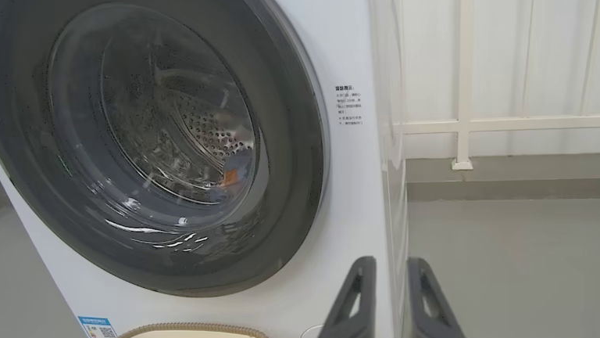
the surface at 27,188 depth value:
581 mm
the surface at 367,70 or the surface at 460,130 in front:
the surface at 367,70
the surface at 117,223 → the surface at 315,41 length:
386 mm
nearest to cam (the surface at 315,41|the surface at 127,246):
the surface at 315,41
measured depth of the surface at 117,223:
598 mm
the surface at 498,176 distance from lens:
1113 mm
